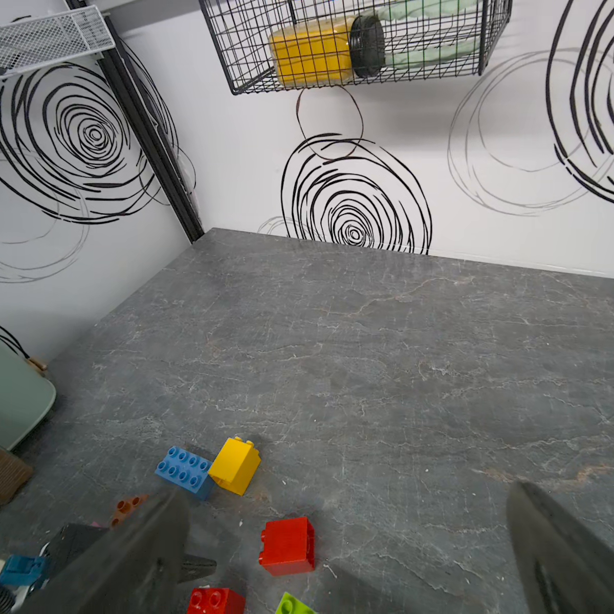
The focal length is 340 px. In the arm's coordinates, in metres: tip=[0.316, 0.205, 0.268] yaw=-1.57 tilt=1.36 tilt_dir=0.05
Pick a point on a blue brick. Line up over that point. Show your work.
Blue brick: pixel (184, 467)
Going straight down, the gripper lands: below the image
Offset right in the image: about -0.228 m
Offset up in the image: about 0.144 m
Image right, in the arm's axes = (cos(yaw), sin(yaw)) = (cos(-1.57), sin(-1.57)) = (0.001, -1.000)
Image up, in the arm's axes = (-sin(yaw), cos(yaw)) = (1.000, 0.001)
Move = offset right * image right + offset up * image up = -0.228 * (0.001, -1.000) + 0.144 * (1.000, 0.001) = (0.144, 0.228) m
New position = tip + move = (0.316, 0.205) + (0.144, 0.228) = (0.460, 0.433) m
Length of the move = sqrt(0.144^2 + 0.228^2) = 0.270 m
Lined up before moving (within 0.02 m)? 0.270 >= 0.02, so no
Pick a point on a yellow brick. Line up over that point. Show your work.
Yellow brick: pixel (239, 459)
Going straight down, the gripper lands: below the image
Offset right in the image: about -0.160 m
Offset up in the image: about 0.142 m
Image right, in the arm's axes = (cos(yaw), sin(yaw)) = (cos(-1.57), sin(-1.57)) = (0.001, -1.000)
Image up, in the arm's axes = (-sin(yaw), cos(yaw)) = (1.000, 0.001)
Move = offset right * image right + offset up * image up = -0.160 * (0.001, -1.000) + 0.142 * (1.000, 0.001) = (0.142, 0.160) m
New position = tip + move = (0.316, 0.205) + (0.142, 0.160) = (0.458, 0.365) m
Length of the move = sqrt(0.142^2 + 0.160^2) = 0.214 m
Lined up before moving (within 0.02 m)? 0.214 >= 0.02, so no
